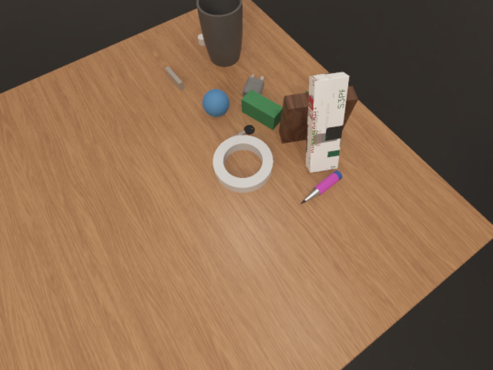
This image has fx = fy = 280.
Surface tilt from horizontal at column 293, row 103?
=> 0°
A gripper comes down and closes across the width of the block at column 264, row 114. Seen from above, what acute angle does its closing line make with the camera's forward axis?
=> 37°
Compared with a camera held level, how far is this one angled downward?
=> 66°
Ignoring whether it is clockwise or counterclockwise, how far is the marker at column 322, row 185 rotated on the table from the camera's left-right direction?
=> 38°
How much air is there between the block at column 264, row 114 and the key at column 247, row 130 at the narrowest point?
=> 0.7 in
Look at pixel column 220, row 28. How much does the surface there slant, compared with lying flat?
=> 89°
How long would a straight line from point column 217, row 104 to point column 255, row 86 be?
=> 4.1 in
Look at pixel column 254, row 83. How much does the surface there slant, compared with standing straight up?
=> 90°
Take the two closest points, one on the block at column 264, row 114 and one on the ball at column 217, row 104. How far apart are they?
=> 1.0 in
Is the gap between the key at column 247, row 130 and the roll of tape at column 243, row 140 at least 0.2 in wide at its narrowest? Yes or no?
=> Yes
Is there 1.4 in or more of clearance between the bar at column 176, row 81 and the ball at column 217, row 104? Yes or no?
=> Yes
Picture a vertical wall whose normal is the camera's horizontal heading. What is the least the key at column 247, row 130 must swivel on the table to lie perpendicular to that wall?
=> 63°
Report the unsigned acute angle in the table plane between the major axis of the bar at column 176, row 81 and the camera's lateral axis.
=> 52°
